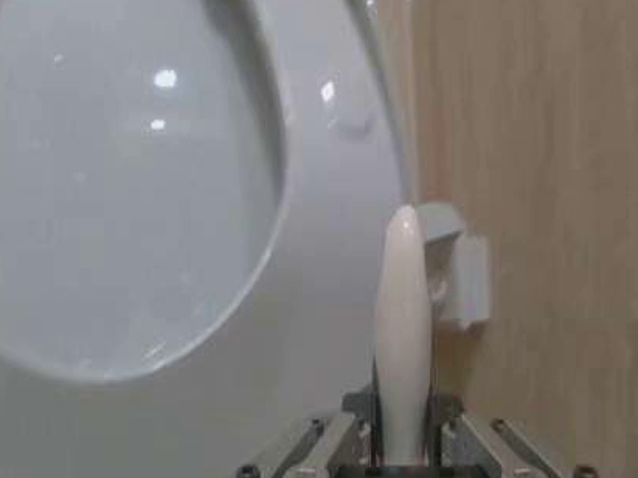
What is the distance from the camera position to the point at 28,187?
34.0 centimetres

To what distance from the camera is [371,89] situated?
1.237 ft

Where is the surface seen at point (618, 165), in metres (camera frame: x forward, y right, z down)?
(0.518, 0.330, -0.062)

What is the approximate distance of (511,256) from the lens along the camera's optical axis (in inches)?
26.01

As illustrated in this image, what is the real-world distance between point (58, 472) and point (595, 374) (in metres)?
0.522

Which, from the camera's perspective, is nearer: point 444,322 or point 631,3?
point 631,3

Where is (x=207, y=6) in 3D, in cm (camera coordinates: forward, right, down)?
(41.1, -8.7, -13.7)

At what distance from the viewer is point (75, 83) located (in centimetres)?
36.3

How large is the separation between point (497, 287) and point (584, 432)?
0.187 meters

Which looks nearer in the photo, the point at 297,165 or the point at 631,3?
the point at 297,165

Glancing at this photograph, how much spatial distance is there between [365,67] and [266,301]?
160 mm

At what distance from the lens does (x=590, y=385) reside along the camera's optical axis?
1.790ft

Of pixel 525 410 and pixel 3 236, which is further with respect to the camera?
pixel 525 410

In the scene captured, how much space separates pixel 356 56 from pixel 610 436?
1.389 feet

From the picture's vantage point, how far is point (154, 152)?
0.373 metres

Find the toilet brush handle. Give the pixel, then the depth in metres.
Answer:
(401, 320), 0.175 metres

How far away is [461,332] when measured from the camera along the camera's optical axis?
2.416 feet

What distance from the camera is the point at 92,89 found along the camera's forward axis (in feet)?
1.203
